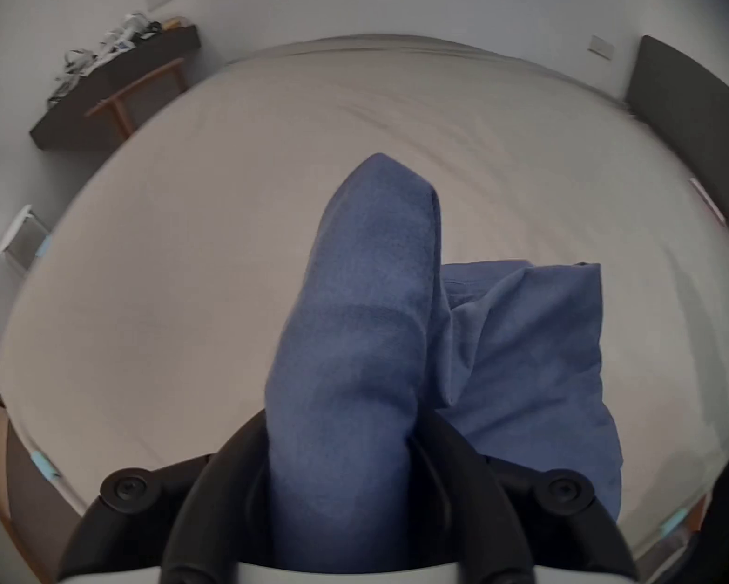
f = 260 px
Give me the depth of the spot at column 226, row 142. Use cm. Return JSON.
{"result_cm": 31.1}
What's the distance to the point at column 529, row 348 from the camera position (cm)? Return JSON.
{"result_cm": 15.7}
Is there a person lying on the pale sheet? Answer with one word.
No
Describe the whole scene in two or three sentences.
A black gripper is holding a piece of blue fabric above a large bed with a pale, plain covering. More of the blue cloth lies on the bed to the right of the gripper. In the background there are pale walls, a dark shelf or tabletop with items on it at the upper left, and a dark panel at the upper right.
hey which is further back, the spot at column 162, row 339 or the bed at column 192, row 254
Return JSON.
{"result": "bed at column 192, row 254"}
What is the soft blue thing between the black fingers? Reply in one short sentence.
It is a piece of blue cloth, possibly a garment.
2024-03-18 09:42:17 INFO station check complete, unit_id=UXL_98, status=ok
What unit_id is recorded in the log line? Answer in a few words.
UXL_98
